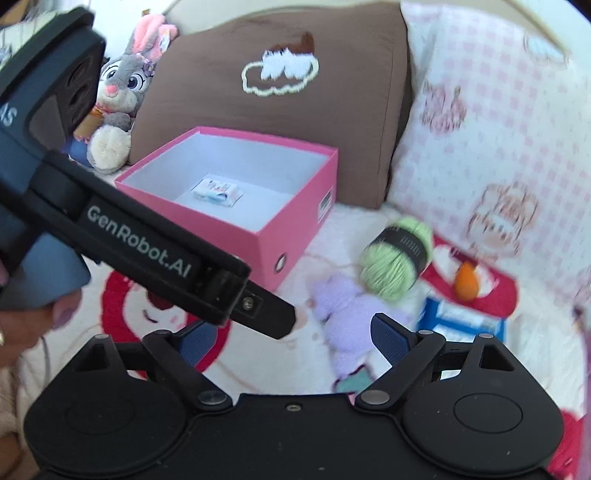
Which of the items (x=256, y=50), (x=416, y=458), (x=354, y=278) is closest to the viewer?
(x=416, y=458)

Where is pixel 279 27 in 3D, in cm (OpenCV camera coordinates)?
(-2.3, -40.9, 36.8)

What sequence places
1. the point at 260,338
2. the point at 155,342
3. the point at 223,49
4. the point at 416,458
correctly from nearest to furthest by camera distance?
the point at 416,458 < the point at 155,342 < the point at 260,338 < the point at 223,49

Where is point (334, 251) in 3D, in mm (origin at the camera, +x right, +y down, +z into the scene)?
(58, -6, 389)

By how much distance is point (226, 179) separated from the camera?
51.9 cm

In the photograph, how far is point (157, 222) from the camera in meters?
0.075

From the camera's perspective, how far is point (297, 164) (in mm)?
421

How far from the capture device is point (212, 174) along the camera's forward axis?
53.6 centimetres

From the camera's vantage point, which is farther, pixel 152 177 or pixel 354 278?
pixel 152 177

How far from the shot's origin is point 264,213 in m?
0.445

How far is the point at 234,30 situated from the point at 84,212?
1.938 feet

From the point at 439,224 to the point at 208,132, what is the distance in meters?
0.437

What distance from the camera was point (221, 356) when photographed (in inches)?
11.07

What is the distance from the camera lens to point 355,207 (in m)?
0.460

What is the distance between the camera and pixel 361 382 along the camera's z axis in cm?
25.9

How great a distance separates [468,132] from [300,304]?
32.9 centimetres

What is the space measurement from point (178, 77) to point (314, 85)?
0.345 m

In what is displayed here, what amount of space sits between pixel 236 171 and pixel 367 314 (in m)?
0.364

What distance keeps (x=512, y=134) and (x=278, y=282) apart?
1.259ft

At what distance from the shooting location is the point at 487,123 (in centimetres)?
27.3

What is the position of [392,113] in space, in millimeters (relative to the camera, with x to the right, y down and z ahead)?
(151, -216, 359)

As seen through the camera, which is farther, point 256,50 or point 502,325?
point 256,50

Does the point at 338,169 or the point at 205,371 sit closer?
the point at 205,371
